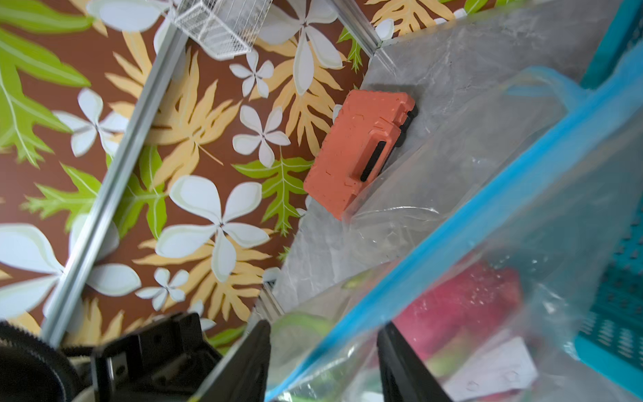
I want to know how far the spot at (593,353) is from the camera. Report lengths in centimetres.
17.0 centimetres

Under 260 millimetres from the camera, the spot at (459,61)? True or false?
false

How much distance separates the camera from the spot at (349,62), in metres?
0.667 metres

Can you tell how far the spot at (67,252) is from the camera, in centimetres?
42.1 centimetres

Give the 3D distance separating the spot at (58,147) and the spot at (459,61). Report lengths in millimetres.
721 millimetres

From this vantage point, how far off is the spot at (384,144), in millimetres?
478 millimetres

